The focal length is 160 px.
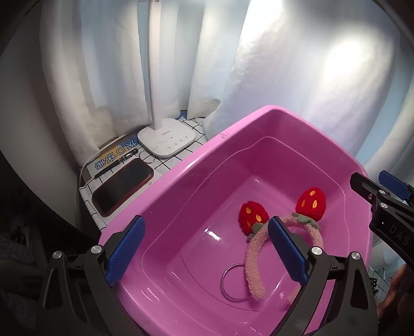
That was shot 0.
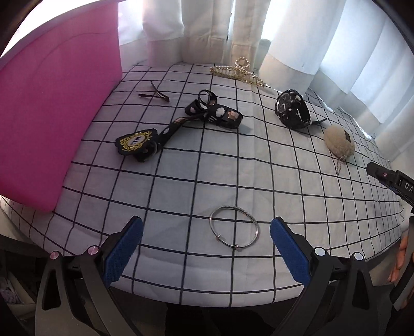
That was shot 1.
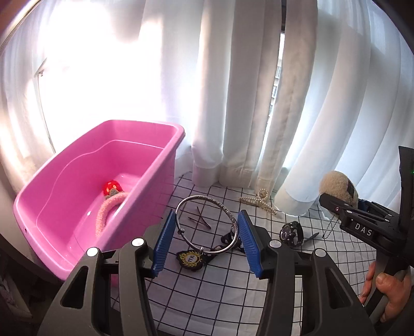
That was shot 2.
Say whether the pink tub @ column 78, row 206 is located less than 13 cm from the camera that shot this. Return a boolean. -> False
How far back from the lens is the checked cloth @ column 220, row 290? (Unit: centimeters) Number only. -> 25.4
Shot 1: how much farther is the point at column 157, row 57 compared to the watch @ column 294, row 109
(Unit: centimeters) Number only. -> 5.9
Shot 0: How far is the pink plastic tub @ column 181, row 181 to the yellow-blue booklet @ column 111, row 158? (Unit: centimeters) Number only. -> 32.9
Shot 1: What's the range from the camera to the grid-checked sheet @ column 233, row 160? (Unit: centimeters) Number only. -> 19.4
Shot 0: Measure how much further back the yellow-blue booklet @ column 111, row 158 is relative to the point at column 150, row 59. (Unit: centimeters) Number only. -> 10.6
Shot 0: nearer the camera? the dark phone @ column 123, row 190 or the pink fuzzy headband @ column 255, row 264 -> pink fuzzy headband
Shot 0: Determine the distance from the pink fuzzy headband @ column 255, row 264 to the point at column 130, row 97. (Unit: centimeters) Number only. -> 44.9
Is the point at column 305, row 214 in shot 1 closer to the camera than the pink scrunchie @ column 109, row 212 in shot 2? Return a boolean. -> True
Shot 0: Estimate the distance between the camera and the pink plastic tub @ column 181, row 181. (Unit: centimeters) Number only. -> 14.6
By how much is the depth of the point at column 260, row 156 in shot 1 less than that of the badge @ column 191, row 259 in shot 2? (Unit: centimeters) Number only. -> 8.8
